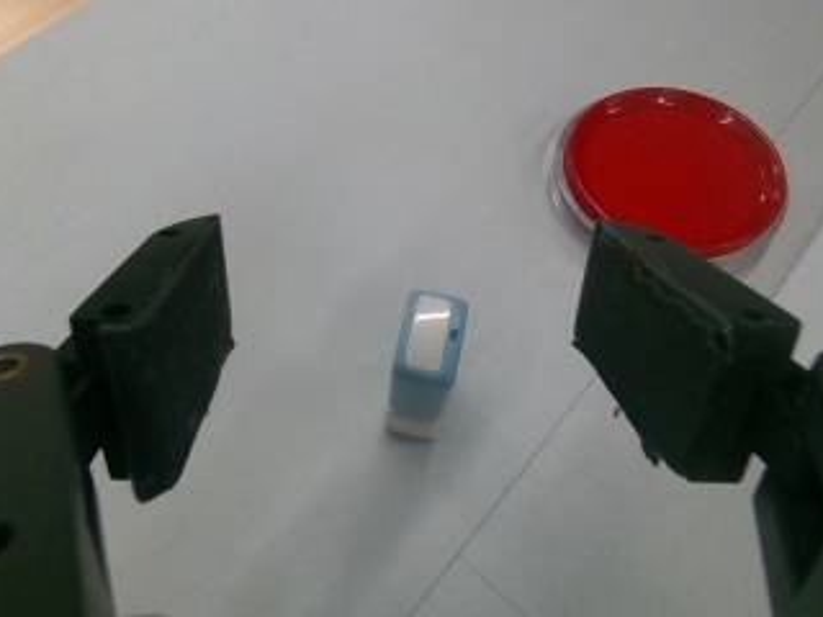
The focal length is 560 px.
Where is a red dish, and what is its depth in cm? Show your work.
Location: (672, 165)
Edge pixels: (565, 141), (785, 195)
Apparent span = √((785 - 565)² + (195 - 141)²) = 227 px
True span ≈ 7.6 cm
Distance from the camera = focal length × true span / apparent span = 560 × 7.6 / 227 = 18.7 cm
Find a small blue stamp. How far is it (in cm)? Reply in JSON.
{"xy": [428, 358], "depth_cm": 12.6}
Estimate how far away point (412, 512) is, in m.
0.17
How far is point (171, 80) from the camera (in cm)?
24.8
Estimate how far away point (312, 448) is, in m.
0.18
